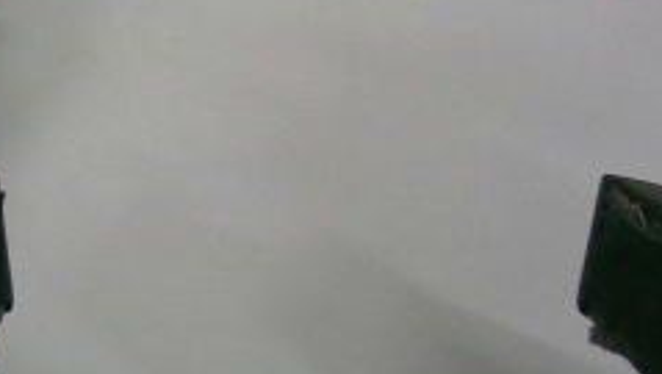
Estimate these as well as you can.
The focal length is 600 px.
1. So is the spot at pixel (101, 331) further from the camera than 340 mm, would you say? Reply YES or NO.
NO
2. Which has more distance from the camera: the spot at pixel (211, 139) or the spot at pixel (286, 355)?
spot at pixel (211, 139)
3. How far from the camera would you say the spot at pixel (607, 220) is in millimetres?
88
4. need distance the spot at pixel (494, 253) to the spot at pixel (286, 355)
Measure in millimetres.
52
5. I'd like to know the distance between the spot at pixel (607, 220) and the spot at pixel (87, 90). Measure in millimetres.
158
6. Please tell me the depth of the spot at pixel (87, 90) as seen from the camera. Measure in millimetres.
188
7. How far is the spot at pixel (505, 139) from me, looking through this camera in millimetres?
157
